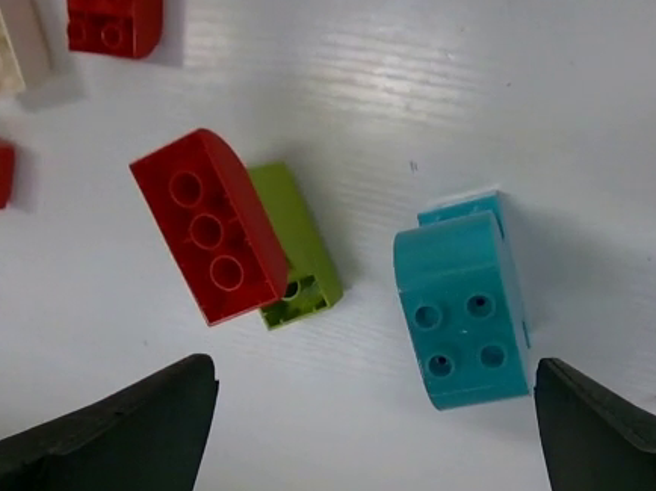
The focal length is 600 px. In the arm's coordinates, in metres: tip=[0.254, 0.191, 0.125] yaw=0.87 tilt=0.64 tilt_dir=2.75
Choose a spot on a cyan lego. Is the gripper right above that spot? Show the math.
Cyan lego: at (460, 311)
Where the gripper would land: (402, 327)
Gap right in the image ≈ 0.018 m
Gap up in the image ≈ 0.006 m
Image right, in the arm's axes = (cos(yaw), sin(yaw)) = (cos(0.87), sin(0.87)) = (0.645, 0.764)
Image up, in the arm's axes = (-sin(yaw), cos(yaw)) = (-0.764, 0.645)
Move = gap right · image right + gap up · image up = 0.018 · (0.645, 0.764) + 0.006 · (-0.764, 0.645) = (0.007, 0.018) m
Goal = tip + move = (0.254, 0.191) + (0.007, 0.018) = (0.261, 0.209) m
Distance to move = √(0.007² + 0.018²) = 0.019 m
Lined up (within 0.02 m)? 0.019 < 0.02, so yes
